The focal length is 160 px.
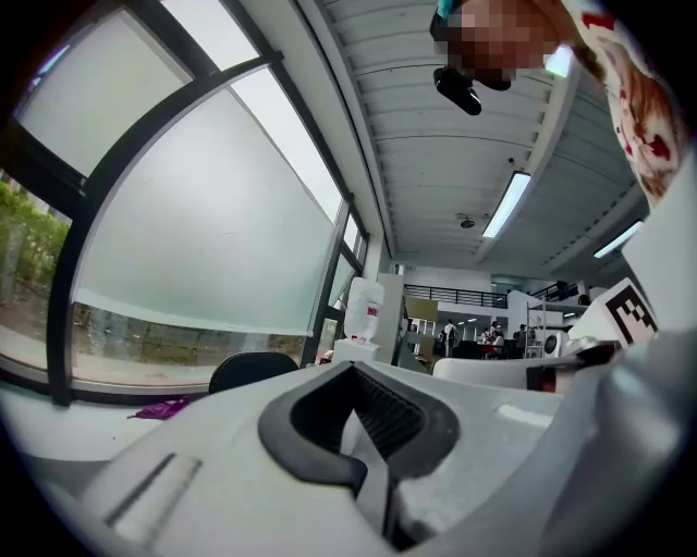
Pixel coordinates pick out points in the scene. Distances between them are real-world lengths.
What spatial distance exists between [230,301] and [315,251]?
2.888ft

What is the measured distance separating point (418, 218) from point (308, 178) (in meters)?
1.887

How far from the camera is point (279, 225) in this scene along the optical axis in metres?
1.062

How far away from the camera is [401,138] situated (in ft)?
4.412

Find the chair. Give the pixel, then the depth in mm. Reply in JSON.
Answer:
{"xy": [251, 371], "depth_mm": 465}

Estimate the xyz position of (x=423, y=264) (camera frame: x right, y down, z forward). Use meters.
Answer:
(1.586, -0.337, 3.371)

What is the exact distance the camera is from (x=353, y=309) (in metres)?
1.129

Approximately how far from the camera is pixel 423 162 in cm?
154.2

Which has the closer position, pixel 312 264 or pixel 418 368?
pixel 312 264

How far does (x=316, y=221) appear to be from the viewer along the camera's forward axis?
1.460 meters

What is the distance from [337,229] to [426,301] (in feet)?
11.569

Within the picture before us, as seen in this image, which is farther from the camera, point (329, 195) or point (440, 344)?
point (440, 344)

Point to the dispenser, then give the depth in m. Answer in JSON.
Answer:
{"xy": [362, 316], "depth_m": 1.097}

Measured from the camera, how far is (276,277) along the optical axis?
1.098 meters

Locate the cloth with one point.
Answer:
(160, 410)

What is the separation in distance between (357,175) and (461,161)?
46.26 inches

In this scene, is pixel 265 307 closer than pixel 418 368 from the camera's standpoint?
Yes

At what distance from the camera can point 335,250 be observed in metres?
1.713

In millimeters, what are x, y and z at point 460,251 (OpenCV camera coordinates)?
(2273, -591, 2993)

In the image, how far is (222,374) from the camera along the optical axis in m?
0.370
